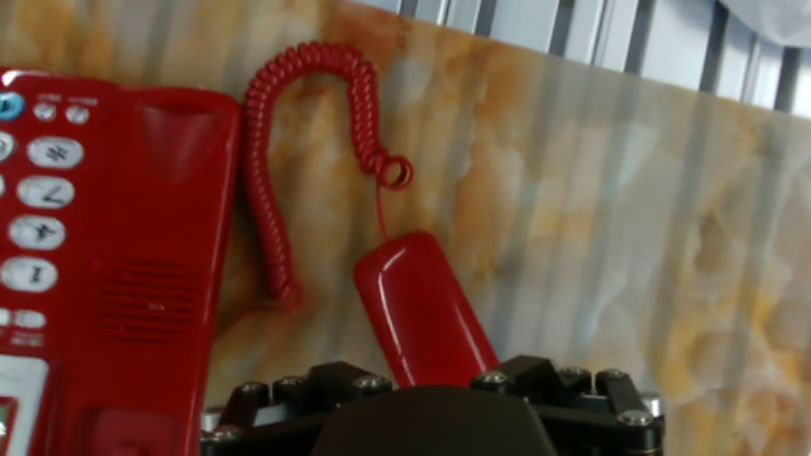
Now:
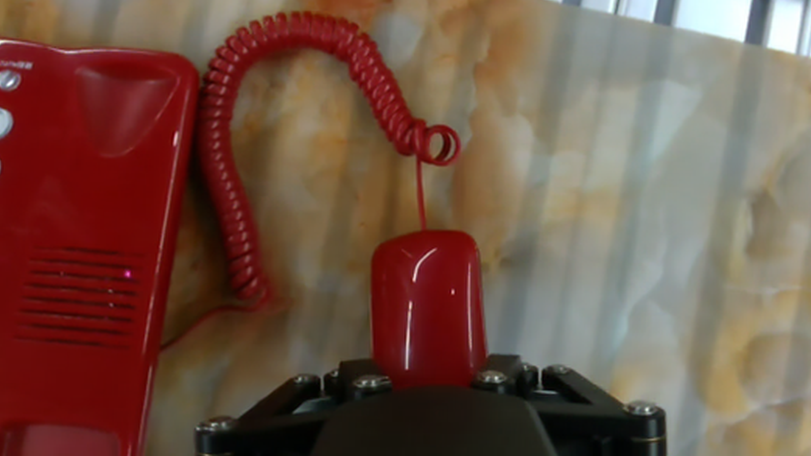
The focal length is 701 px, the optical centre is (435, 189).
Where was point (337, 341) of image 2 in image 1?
[353, 335]
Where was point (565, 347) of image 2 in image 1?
[546, 342]
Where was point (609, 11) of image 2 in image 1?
[587, 62]
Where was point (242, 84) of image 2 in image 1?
[274, 112]
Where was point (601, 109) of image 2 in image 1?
[580, 144]
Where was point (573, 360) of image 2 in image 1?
[553, 353]
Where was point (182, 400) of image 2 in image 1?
[224, 386]
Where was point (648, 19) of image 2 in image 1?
[619, 69]
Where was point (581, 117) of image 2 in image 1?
[563, 150]
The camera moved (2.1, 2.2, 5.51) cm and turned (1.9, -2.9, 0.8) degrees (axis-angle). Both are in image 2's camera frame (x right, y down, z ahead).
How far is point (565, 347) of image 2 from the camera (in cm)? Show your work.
Same point in image 1: (546, 342)
Lens distortion: small
With the camera's turn undone = (546, 342) rotated by (-1.9, 2.9, -0.8) degrees = (586, 366)
Parallax in x = 586 - 565 = 21 px
Pixels from centre = 586 - 435 = 151 px
Depth = (focal length * move right - pixels from centre * move ahead) / parallax = (701 * 2.1 - 151 * 5.51) / 21 = (1472.1 - 832.01) / 21 = 640.09 / 21 = 30.5 cm
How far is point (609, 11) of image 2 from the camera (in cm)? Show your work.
Same point in image 1: (587, 62)
Lens distortion: small
With the camera's turn undone = (587, 62) rotated by (-1.9, 2.9, -0.8) degrees = (622, 82)
Parallax in y = 82 - 11 = 71 px
Pixels from centre = 82 - 189 = -107 px
Depth = (focal length * move down - pixels from centre * move ahead) / parallax = (701 * 2.2 - (-107) * 5.51) / 71 = (1542.2 - (-589.57)) / 71 = 2131.77 / 71 = 30.0 cm
